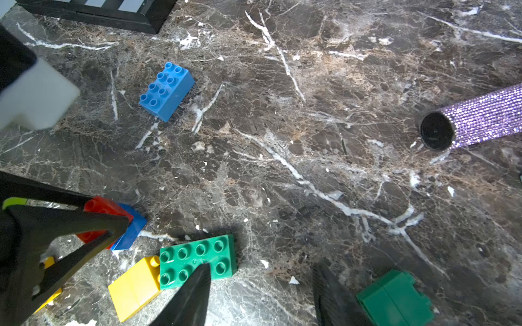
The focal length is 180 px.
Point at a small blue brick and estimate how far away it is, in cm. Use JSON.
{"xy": [162, 99], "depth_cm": 21.6}
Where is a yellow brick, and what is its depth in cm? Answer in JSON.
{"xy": [134, 289], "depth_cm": 16.3}
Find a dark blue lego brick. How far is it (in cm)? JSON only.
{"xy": [124, 242], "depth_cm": 17.5}
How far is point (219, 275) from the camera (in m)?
0.154
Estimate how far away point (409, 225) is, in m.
0.166
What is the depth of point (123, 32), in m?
0.290
